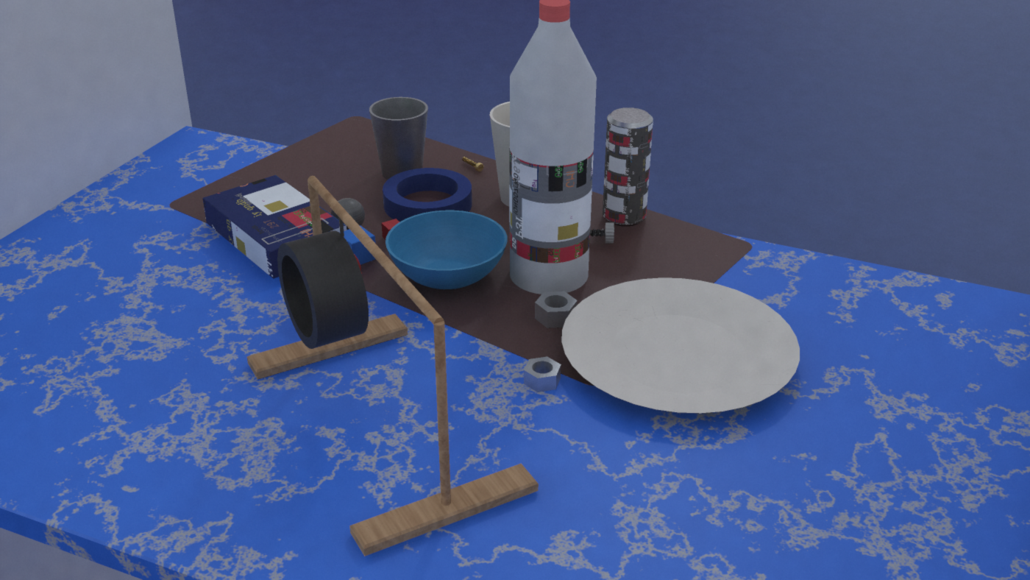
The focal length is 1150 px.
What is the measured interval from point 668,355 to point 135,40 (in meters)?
0.829

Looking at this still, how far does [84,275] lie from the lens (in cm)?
128.3

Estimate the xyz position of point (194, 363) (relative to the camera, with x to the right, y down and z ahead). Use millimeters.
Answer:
(-318, 73, 1141)

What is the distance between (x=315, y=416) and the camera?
1.071 metres

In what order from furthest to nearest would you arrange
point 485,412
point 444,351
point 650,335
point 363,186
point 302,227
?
point 363,186 → point 302,227 → point 650,335 → point 485,412 → point 444,351

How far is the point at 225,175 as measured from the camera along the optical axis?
4.901 feet

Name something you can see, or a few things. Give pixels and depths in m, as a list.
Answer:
- bowl (446, 247): 1.315 m

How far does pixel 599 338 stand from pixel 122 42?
75.7 centimetres

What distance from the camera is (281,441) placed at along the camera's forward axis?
104.0cm

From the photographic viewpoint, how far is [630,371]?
1.125m

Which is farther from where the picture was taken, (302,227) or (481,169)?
(481,169)

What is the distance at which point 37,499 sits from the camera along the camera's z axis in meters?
0.975

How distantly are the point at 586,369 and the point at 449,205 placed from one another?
1.164ft

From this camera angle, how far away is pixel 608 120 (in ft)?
4.344

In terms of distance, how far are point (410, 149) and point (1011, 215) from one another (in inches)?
83.77

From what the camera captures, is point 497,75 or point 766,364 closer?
point 766,364

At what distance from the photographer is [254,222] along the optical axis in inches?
51.68

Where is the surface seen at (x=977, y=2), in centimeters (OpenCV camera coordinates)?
(181.0, -112.4, 449.6)
